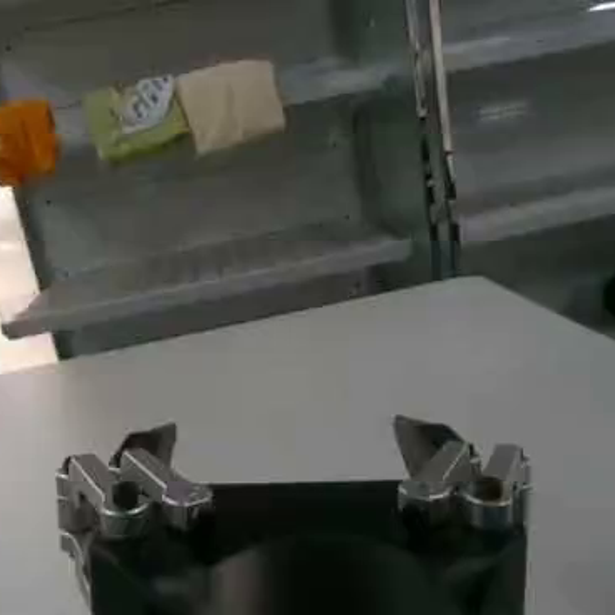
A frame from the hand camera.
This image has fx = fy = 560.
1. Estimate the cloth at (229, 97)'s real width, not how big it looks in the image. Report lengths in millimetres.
187 millimetres
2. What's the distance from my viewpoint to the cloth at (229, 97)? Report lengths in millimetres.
1102 millimetres
